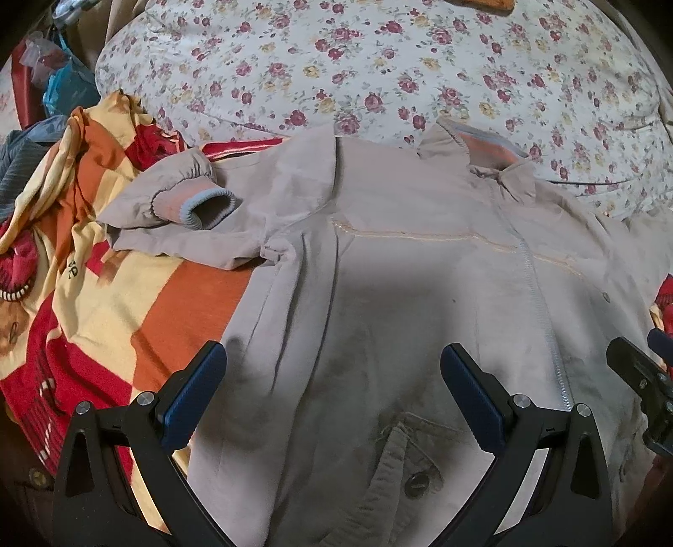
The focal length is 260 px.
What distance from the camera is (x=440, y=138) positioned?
0.932 feet

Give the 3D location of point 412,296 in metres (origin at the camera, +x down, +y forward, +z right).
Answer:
(0.014, 0.166, 0.053)

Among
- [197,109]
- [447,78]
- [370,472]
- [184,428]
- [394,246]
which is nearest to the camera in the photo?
[184,428]

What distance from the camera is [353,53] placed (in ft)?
0.893

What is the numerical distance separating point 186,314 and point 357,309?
120mm

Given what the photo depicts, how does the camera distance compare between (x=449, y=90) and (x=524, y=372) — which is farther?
(x=449, y=90)

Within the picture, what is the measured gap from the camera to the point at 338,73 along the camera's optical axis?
286 millimetres

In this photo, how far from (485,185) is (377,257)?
0.221 meters

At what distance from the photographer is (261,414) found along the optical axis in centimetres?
11.0

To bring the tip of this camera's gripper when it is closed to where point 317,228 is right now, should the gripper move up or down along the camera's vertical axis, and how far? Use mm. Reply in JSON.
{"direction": "up", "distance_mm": 69}

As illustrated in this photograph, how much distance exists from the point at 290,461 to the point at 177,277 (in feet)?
0.533

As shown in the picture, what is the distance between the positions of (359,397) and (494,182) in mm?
331

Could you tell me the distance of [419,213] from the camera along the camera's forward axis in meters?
0.230

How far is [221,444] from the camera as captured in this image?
0.096 meters

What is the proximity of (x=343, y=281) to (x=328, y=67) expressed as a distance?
12.76 inches

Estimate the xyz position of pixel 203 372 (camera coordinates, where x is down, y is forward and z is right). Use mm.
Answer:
(37, 86, -49)

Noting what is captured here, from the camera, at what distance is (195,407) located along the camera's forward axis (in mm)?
74

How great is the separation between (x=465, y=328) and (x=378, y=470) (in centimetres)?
10.2

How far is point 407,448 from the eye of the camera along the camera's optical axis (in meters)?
0.108

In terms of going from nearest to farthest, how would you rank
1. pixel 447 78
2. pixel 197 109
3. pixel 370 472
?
pixel 370 472, pixel 447 78, pixel 197 109

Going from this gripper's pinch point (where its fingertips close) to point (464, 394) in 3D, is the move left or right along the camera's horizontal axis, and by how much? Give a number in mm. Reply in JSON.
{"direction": "right", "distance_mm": 50}

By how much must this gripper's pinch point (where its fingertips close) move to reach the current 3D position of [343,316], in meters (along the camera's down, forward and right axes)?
(-0.010, 0.026, 0.007)

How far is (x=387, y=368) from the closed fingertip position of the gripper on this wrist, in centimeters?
3.5

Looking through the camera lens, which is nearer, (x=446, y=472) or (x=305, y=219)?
(x=446, y=472)

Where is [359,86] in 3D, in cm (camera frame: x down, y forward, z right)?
(-26.3, 28.9, 3.7)

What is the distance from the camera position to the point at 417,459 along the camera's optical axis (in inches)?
4.13
